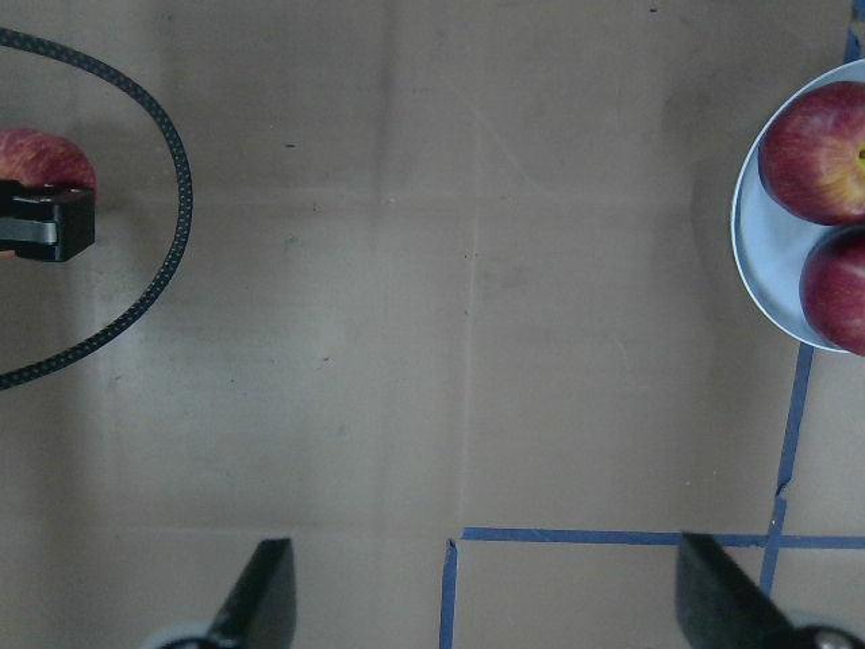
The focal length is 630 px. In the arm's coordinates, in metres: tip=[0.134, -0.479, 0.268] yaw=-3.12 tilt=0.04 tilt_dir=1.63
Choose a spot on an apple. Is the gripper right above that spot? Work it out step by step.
Apple: at (812, 145)
Where the gripper would land: (453, 348)
Error right in the picture ~ 0.194 m
Error up in the picture ~ 0.121 m
Picture right, in the arm's axes = (cos(yaw), sin(yaw)) = (cos(-3.12), sin(-3.12)) = (-1.000, -0.022)
Picture up, in the arm's axes = (-sin(yaw), cos(yaw)) = (0.022, -1.000)
Move = error right * picture right + error up * picture up = 0.194 * (-1.000, -0.022) + 0.121 * (0.022, -1.000) = (-0.191, -0.125) m
New position = tip + move = (0.134, -0.479) + (-0.191, -0.125) = (-0.057, -0.604) m
Distance to move = sqrt((-0.191)**2 + (-0.125)**2) = 0.228 m
Lined up (within 0.02 m)? 0.228 >= 0.02, so no
